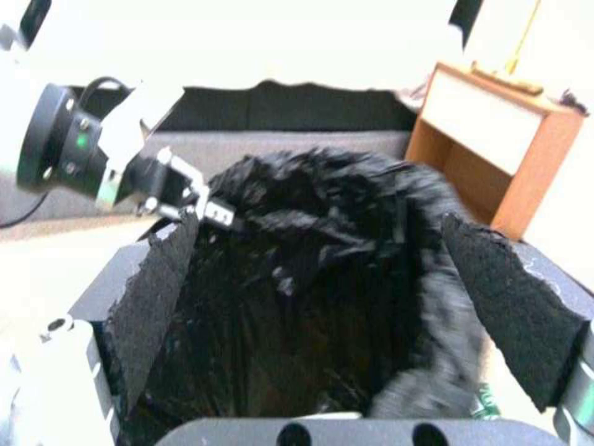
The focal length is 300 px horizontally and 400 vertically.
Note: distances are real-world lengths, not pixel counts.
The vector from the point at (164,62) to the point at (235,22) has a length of 17 centimeters.
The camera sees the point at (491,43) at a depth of 123 centimeters.
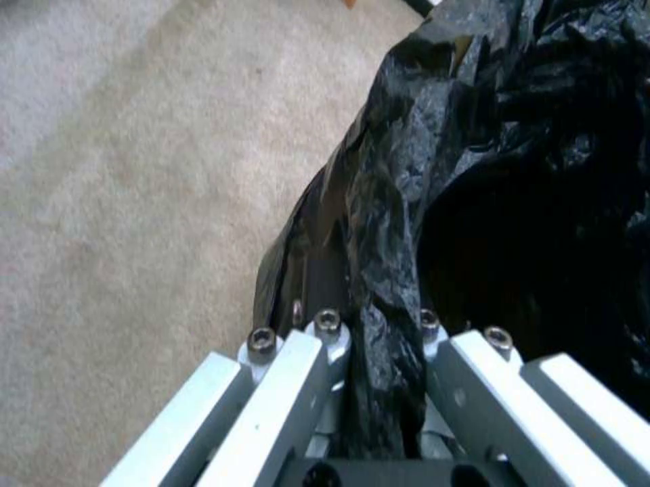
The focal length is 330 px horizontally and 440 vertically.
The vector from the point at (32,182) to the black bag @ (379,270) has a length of 40 centimeters.
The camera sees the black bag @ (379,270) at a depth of 9 centimeters.
